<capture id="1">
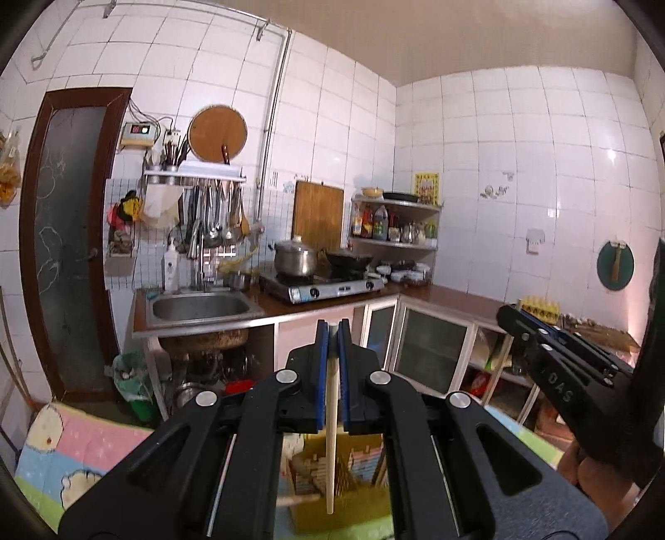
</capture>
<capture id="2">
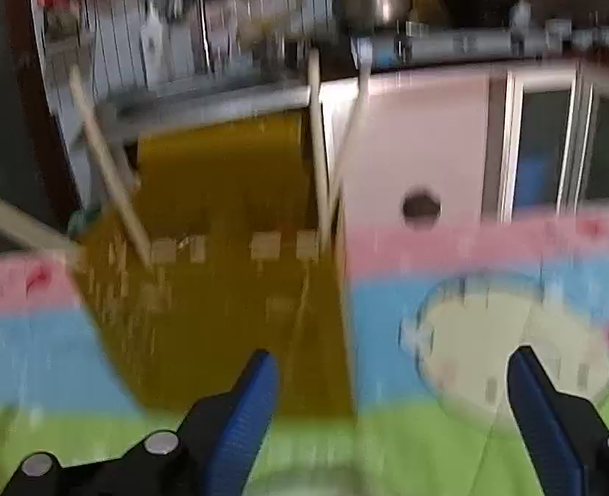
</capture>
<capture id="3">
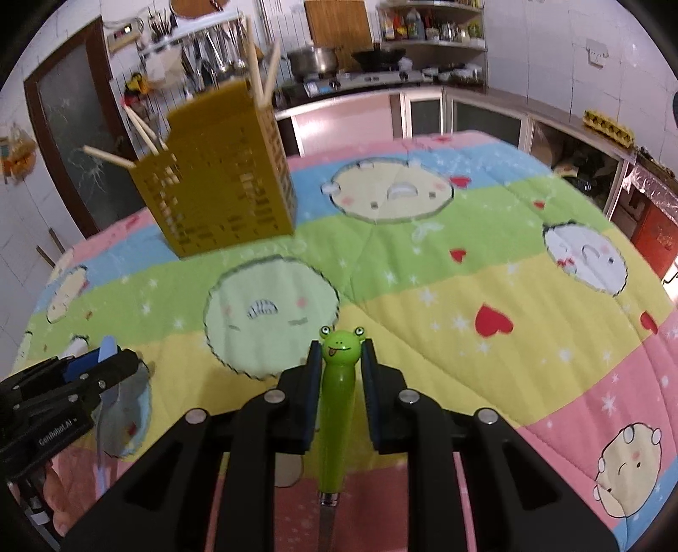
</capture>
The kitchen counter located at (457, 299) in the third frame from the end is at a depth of 1.64 m.
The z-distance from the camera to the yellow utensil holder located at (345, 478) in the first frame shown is 0.25 m.
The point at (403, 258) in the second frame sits 0.39 m from the camera.
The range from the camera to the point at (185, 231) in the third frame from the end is 1.23 m.
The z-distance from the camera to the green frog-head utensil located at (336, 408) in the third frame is 0.10 m.
